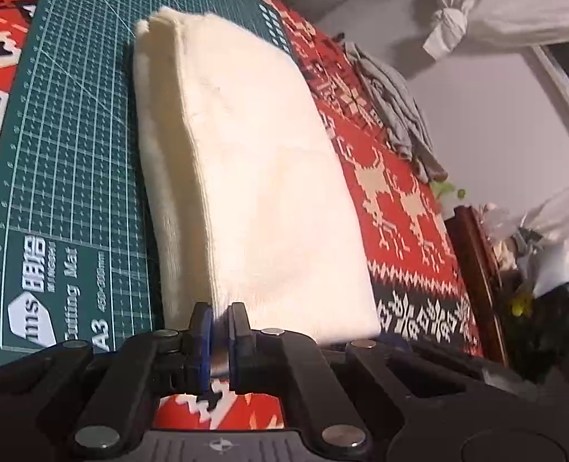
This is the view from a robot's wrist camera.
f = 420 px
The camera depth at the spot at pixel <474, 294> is 0.910 metres.
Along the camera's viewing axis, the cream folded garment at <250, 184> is 0.208 metres out.
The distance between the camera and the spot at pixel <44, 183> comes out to 0.164 metres.
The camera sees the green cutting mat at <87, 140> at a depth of 0.193 metres.
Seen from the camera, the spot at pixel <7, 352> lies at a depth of 0.125 metres.
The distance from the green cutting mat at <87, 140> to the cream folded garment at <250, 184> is 0.087 metres.
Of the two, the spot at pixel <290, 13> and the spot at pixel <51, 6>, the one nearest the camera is the spot at pixel <51, 6>.
